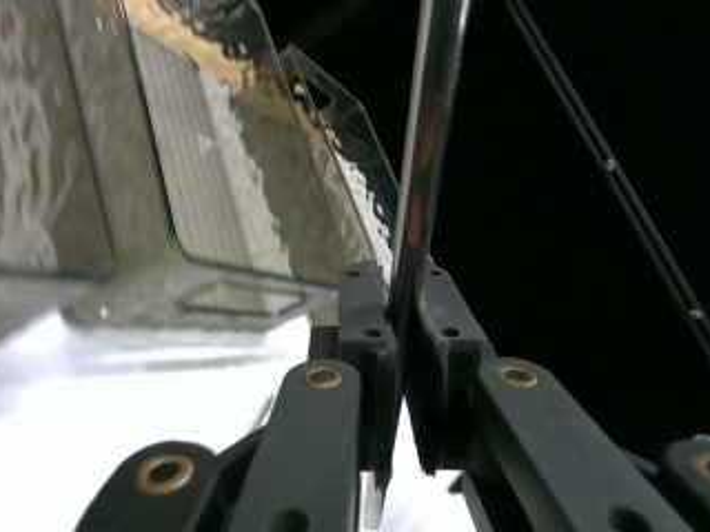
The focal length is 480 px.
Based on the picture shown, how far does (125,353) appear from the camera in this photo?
0.771 feet

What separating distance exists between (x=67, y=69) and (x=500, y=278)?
3.759ft

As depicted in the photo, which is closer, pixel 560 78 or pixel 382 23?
pixel 560 78

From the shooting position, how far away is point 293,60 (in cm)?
41.9

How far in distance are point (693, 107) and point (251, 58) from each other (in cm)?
103.5

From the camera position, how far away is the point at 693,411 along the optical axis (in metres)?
1.04

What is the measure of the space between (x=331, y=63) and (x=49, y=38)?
1.36 meters

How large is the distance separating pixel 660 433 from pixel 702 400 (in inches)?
4.50

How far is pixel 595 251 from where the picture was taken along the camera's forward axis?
3.711 feet

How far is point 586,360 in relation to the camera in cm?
113.2

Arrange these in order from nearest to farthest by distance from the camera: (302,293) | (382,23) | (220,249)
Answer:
(302,293) → (220,249) → (382,23)

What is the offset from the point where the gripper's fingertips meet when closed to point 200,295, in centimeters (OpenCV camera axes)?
(-8.2, 0.7, 11.6)

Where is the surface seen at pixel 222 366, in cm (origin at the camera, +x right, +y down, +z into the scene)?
(-7.9, 6.1, 28.9)

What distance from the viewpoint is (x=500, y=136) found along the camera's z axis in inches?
48.42

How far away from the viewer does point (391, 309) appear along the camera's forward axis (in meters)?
0.09

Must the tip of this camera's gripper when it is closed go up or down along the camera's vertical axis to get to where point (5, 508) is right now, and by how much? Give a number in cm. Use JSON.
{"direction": "down", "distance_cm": 7.7}

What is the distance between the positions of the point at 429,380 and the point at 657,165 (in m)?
1.21

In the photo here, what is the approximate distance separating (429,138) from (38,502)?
19.6 cm

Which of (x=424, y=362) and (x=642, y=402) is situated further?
(x=642, y=402)

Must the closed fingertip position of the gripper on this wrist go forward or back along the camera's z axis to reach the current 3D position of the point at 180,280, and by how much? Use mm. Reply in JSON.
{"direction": "forward", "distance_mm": 91}

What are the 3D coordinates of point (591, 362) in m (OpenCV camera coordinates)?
(0.554, 0.226, 1.128)

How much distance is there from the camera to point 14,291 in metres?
0.14

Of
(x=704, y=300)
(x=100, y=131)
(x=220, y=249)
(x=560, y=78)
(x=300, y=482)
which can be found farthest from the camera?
(x=560, y=78)

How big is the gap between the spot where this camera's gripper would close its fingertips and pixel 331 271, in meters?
0.21

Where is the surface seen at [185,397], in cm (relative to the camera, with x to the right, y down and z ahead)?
(-9.0, 7.0, 25.4)

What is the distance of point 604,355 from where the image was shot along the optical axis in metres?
1.12
